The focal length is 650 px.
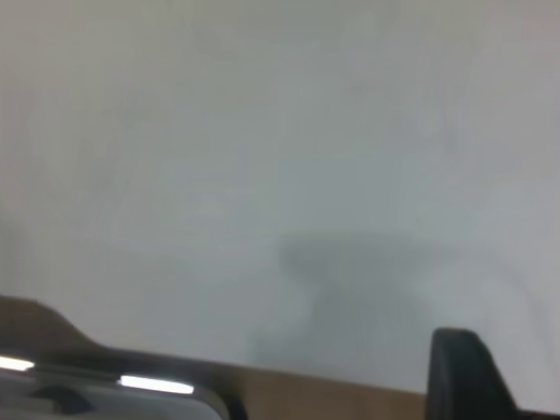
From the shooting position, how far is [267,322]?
463 millimetres

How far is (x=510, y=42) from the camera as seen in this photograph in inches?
19.14

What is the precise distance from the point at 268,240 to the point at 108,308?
12.2 centimetres

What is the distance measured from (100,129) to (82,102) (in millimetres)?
23

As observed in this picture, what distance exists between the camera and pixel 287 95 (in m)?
0.476

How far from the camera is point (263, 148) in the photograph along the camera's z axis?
1.550 feet

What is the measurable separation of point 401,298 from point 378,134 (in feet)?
0.391

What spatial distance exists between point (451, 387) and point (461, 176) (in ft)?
1.287

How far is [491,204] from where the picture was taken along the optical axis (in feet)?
1.565

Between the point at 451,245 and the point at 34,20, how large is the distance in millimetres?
340

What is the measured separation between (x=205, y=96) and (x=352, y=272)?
16.5 centimetres

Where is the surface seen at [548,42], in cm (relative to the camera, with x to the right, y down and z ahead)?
(19.7, -12.3, 48.7)

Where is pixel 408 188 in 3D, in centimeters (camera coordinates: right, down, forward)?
(9.3, -1.6, 47.5)

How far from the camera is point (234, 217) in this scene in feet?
1.535

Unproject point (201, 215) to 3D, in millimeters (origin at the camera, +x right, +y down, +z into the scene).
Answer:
(-56, 4, 467)

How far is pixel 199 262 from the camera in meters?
0.464

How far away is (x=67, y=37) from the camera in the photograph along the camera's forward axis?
0.473 m

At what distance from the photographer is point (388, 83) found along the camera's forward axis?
480 millimetres
